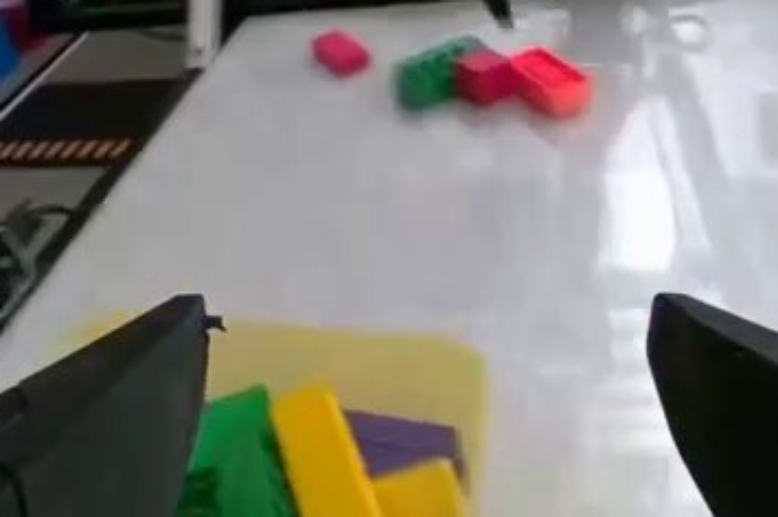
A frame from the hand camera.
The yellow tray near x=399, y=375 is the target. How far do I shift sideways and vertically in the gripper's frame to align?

right 9 mm and down 110 mm

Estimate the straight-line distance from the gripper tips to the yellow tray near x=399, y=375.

192 mm

